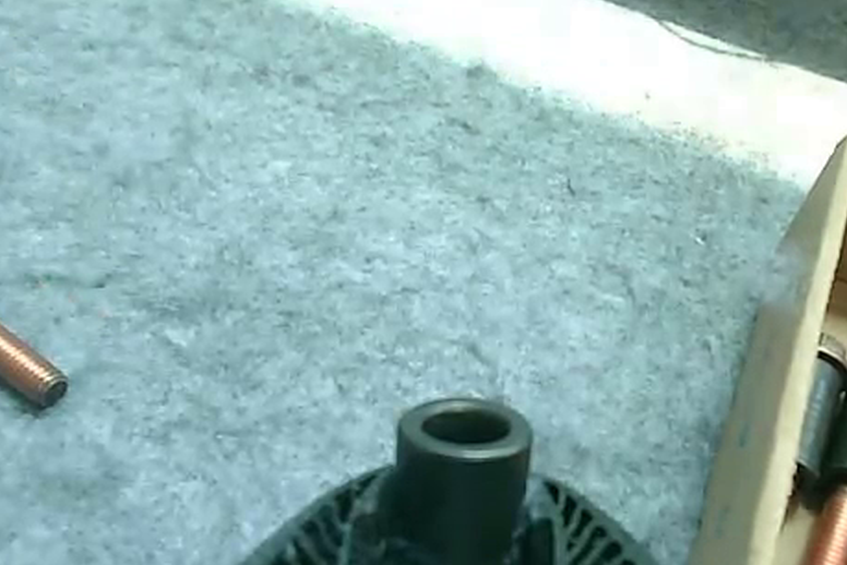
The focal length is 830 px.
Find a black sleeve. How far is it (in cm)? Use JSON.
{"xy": [458, 527], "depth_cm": 10.9}
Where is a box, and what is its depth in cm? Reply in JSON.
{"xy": [759, 445], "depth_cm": 17.4}
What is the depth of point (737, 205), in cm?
28.0
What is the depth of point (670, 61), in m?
0.325
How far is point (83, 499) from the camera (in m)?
0.190
